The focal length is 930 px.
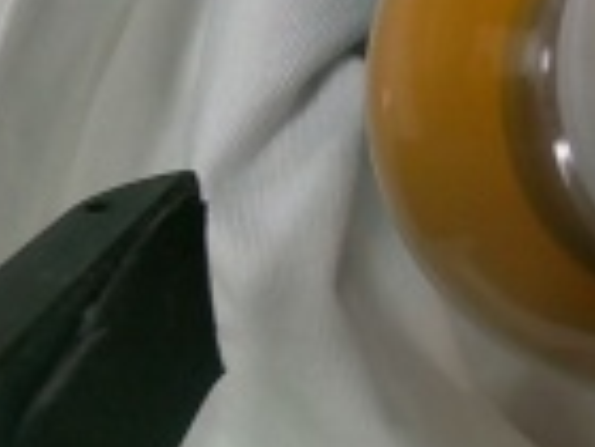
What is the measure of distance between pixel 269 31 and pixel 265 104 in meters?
0.01

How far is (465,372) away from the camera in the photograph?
20.0 cm

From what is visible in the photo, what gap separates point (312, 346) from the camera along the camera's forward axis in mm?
142

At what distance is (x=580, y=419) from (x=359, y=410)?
85 millimetres

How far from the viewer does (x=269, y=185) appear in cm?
14.3

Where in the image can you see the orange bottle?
(495, 176)

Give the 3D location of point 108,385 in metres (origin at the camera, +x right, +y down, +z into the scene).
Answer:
(-0.015, 0.013, 0.081)

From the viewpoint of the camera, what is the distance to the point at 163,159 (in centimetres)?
18.4

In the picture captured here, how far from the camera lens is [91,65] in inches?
6.08

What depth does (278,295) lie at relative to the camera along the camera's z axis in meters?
0.14

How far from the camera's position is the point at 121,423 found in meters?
0.08

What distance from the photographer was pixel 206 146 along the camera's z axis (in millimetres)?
143

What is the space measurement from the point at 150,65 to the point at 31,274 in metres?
0.10

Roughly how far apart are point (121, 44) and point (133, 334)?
95 millimetres

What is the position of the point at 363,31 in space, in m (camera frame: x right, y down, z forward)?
(0.010, -0.030, 0.144)
